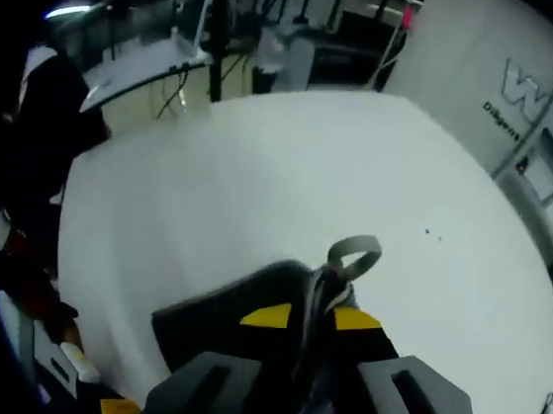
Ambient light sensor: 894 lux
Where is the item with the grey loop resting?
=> On a white table
depth of pixel <147, 167>
(in centimetres) Format: JSON
=> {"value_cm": 30.3}
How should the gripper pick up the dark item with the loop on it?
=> Close the jaws gently around the loop and lift slowly.
In this picture, how far from the camera is pixel <410, 86>? (in centimetres) Format: JSON
=> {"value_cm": 172.1}
What's the camera depth reading for the glossy white tabletop at <270, 191>? (in centimetres) Format: JSON
=> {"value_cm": 30.1}
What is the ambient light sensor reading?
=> The ambient light sensor reads 894 lux.
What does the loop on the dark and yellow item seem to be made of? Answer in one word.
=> Fabric
Give me the depth of pixel <192, 152>. (in centimetres) Format: JSON
=> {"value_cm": 33.1}
